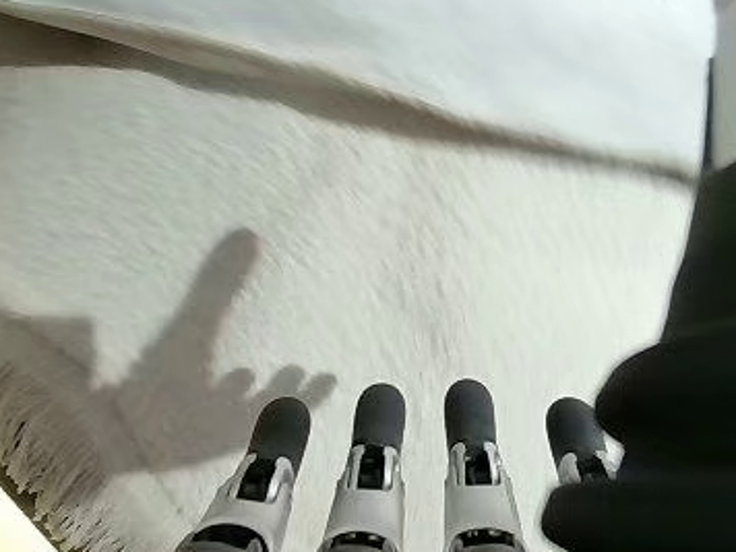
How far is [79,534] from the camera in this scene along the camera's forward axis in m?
0.304

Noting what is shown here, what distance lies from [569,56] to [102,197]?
207 mm

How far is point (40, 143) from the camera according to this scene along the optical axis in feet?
0.921

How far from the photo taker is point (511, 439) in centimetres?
28.4

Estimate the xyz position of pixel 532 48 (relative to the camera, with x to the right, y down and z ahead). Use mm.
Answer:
(68, -93, 252)

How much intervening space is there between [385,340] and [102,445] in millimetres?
132

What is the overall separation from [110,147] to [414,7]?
14.2 centimetres

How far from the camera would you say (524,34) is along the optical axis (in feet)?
0.818

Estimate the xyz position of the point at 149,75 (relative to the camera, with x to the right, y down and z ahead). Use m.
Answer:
(-0.092, -0.085, 0.274)

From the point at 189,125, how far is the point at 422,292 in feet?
0.404

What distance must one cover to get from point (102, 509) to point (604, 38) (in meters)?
0.299

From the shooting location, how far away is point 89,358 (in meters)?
0.288

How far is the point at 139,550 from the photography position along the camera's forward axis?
0.297 m

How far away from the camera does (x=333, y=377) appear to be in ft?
0.917

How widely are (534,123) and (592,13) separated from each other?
0.049 meters

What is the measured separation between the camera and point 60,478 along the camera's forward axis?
30.0 cm

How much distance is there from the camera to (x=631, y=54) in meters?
0.260

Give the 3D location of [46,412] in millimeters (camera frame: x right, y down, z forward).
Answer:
(-140, 60, 295)
